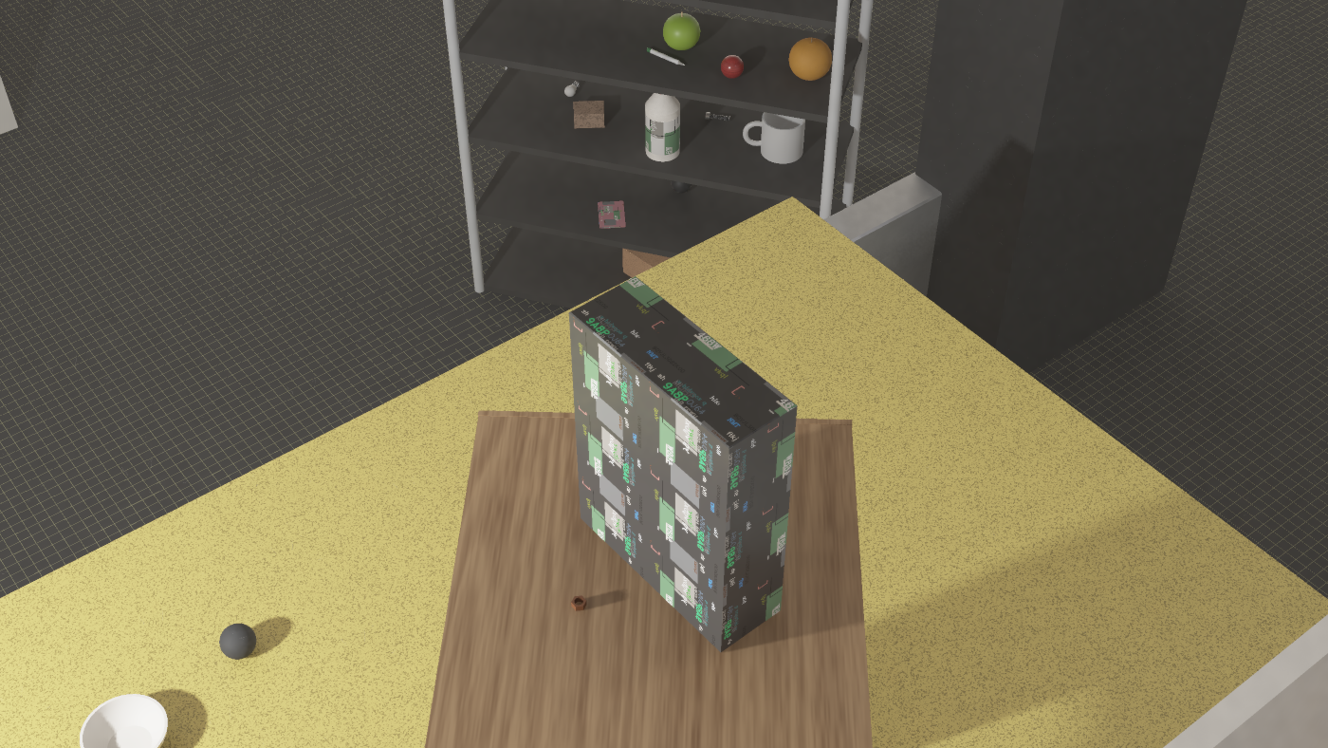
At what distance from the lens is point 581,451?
1167 mm

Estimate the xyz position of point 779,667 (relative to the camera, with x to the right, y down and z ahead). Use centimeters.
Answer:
(8.1, 20.5, 113.1)

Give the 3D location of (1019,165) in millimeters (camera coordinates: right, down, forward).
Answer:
(631, -370, 2873)

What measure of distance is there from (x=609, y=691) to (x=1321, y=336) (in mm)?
2706

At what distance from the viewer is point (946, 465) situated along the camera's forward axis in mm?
2002

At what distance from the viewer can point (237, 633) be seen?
69.86 inches

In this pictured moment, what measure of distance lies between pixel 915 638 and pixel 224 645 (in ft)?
2.513

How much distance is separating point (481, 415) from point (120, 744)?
694 mm

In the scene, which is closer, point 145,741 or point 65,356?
point 145,741

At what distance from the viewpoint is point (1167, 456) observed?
3160 mm

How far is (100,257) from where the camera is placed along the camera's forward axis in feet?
11.764

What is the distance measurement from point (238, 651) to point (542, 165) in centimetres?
187.0

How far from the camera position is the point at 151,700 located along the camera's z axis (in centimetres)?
172.3

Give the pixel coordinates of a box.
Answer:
(682, 459)

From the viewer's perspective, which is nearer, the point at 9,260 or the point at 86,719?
the point at 86,719

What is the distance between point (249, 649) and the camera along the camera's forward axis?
1781mm

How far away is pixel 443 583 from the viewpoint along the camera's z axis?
73.73 inches

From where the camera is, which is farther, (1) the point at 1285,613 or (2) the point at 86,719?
(1) the point at 1285,613
